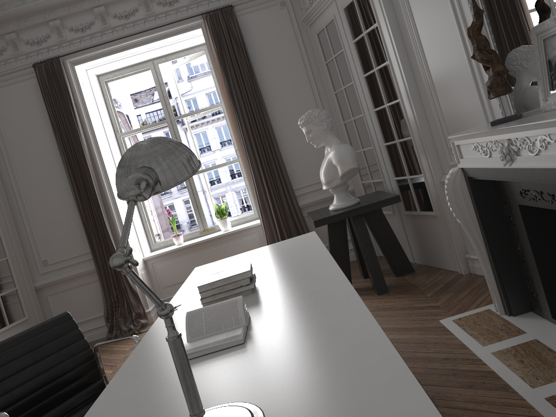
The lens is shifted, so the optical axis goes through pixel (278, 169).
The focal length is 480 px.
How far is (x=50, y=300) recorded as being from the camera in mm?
5373

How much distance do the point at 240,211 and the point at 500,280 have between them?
6414 mm

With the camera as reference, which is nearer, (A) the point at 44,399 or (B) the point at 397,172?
(A) the point at 44,399

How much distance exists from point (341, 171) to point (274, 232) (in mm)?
1517

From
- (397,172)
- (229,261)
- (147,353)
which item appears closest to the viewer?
(147,353)

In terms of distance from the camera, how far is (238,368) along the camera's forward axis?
1397 mm

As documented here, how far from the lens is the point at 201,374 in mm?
1436

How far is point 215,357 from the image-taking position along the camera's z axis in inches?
60.6

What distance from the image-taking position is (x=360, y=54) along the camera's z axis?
4420mm

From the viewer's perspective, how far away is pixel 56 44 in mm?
5327

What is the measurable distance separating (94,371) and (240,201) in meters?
6.81

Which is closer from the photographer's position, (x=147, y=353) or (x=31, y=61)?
(x=147, y=353)

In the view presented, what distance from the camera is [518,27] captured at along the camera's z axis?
2581 millimetres

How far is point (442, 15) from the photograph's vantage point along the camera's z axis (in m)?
3.35

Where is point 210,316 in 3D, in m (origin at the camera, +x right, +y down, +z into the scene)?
(-0.25, 0.54, 1.78)

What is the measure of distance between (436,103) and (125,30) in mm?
3538

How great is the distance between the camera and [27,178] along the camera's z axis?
5.38m

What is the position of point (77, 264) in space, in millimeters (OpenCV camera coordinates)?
(-2252, 1062, 5386)

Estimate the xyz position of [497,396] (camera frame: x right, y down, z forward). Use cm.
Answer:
(99, 102, 216)

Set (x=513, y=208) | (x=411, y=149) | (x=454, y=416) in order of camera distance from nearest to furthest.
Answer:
(x=454, y=416) < (x=513, y=208) < (x=411, y=149)

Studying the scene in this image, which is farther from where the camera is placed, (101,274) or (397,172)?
(101,274)

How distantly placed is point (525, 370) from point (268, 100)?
3.80 m

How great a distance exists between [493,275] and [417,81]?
1635mm
